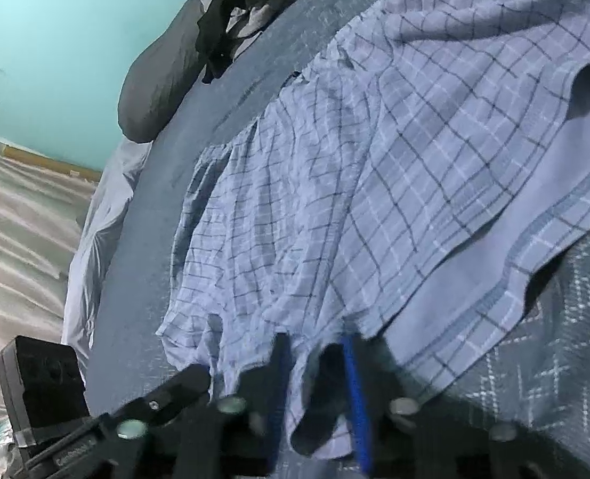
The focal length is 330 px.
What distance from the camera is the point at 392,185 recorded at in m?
0.141

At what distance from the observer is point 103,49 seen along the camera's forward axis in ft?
3.644

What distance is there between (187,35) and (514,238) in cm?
108.3

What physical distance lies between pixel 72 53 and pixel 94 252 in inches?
38.60

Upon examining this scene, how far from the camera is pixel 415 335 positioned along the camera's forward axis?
4.07 inches

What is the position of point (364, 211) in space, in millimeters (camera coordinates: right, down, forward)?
(32, -13, 150)

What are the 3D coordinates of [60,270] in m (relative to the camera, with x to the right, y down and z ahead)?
(-1.409, 0.160, 1.589)

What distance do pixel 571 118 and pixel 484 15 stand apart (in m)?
0.076

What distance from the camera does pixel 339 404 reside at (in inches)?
4.39

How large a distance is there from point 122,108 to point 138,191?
0.379 meters

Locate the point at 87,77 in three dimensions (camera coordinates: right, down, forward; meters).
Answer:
(-1.032, -0.809, 1.232)

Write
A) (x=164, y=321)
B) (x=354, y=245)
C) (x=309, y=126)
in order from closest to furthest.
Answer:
(x=354, y=245) < (x=309, y=126) < (x=164, y=321)

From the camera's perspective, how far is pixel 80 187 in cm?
185.0

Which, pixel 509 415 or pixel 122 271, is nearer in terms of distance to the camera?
pixel 509 415

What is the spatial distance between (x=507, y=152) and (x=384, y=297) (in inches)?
2.88

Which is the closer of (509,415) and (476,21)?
(509,415)

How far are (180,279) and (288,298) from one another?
23.1 centimetres

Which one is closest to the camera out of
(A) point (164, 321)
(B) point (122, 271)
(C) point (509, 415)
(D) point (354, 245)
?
(C) point (509, 415)

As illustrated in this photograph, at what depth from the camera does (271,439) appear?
7.4 cm

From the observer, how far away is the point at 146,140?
48.80 inches

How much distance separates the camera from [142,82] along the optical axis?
40.75 inches

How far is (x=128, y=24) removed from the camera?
102.3cm

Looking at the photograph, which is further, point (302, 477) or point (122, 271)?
point (122, 271)
